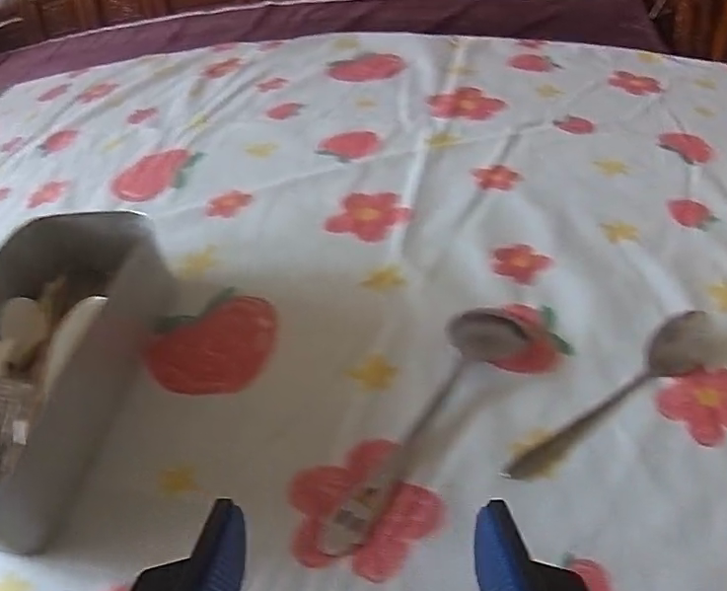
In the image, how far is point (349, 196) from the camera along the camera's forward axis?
16.96 inches

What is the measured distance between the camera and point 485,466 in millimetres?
265

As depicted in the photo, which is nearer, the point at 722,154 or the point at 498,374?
the point at 498,374

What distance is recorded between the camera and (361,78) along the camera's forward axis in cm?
58.5

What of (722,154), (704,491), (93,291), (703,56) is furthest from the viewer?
(703,56)

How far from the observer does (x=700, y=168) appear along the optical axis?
0.421m

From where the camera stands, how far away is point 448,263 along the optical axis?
36.7 centimetres

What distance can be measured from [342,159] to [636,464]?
0.317 m

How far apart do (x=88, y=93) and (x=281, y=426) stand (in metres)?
0.609

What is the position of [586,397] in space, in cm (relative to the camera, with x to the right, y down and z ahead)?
(11.1, 4.9, 28.6)

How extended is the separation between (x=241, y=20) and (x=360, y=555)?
1.183 m

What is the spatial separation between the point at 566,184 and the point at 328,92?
0.260 m

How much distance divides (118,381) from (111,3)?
1.443 meters

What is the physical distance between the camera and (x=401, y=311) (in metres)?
0.343

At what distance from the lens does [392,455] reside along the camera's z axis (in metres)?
0.275

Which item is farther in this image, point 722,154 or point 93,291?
point 722,154

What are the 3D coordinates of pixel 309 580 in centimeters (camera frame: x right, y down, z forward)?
(-2.3, 11.9, 23.5)

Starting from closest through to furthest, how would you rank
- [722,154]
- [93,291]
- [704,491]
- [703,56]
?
[704,491]
[93,291]
[722,154]
[703,56]

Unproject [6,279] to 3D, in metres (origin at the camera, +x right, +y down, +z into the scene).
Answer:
(-0.242, -0.017, 0.364)

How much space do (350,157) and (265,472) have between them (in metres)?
0.275

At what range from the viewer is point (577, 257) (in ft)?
1.181

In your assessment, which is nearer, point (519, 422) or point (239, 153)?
point (519, 422)

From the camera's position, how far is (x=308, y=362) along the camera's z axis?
323mm
